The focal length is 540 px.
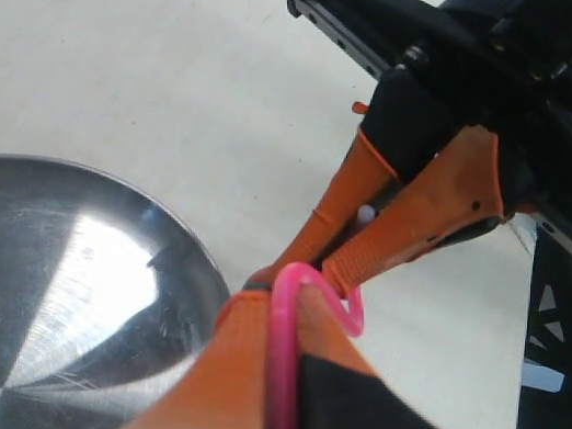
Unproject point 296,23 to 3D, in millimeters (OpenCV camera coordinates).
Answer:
(9, -162, 450)

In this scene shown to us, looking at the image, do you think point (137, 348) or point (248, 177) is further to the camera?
point (248, 177)

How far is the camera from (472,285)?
422mm

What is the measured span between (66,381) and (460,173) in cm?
24.7

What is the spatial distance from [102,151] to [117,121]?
0.084ft

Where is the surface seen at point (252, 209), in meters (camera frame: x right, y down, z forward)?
(-0.024, -0.004, 0.379)

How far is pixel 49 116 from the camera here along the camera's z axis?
0.351 meters

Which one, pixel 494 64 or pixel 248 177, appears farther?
pixel 248 177

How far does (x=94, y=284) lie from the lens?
0.325m

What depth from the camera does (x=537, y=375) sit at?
55.3cm

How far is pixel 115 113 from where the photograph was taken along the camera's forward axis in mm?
367

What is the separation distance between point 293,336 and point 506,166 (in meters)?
0.099

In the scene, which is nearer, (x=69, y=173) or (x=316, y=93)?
(x=69, y=173)

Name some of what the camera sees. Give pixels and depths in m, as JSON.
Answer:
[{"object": "plate", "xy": [37, 301], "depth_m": 0.313}]

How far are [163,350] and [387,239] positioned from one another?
0.657 feet

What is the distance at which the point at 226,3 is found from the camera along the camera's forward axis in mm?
432

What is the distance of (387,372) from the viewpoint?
1.226 ft

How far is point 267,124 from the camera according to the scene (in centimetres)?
40.7
